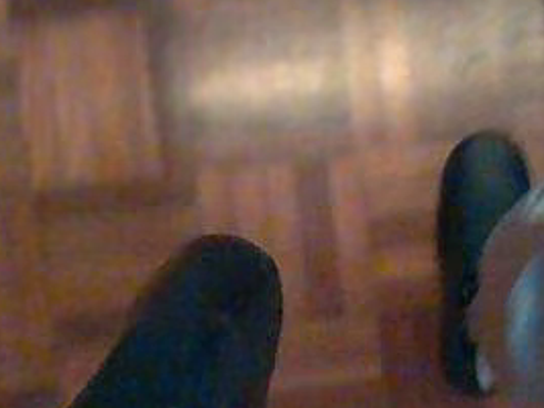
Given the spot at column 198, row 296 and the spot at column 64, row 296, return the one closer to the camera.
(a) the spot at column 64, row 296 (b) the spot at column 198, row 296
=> (b) the spot at column 198, row 296
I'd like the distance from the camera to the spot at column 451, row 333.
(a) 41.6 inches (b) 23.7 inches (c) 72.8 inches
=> (b) 23.7 inches
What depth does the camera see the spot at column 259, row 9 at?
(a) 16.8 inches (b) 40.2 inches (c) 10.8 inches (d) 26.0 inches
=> (d) 26.0 inches
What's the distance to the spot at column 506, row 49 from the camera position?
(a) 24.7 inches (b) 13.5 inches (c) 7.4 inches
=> (a) 24.7 inches
